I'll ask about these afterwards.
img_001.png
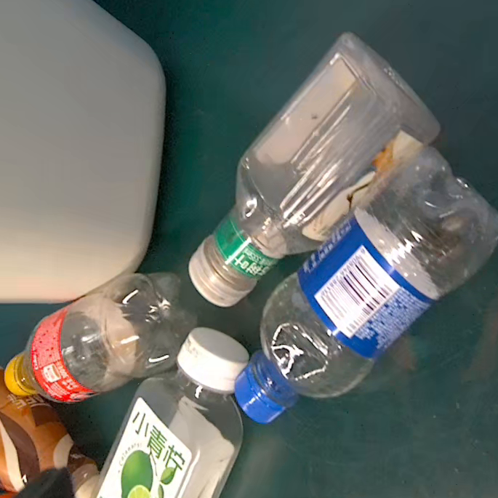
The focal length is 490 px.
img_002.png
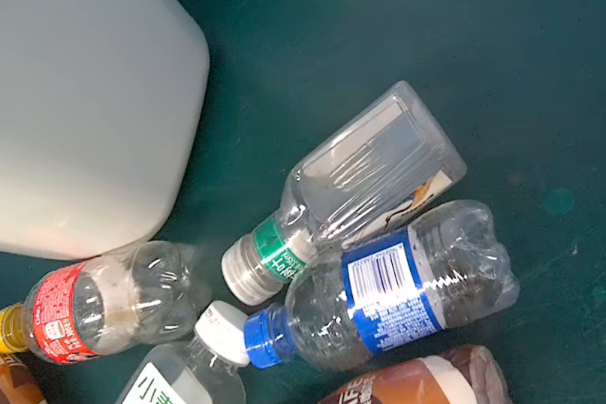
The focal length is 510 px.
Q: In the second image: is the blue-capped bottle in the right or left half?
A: right
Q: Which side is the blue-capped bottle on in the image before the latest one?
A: right
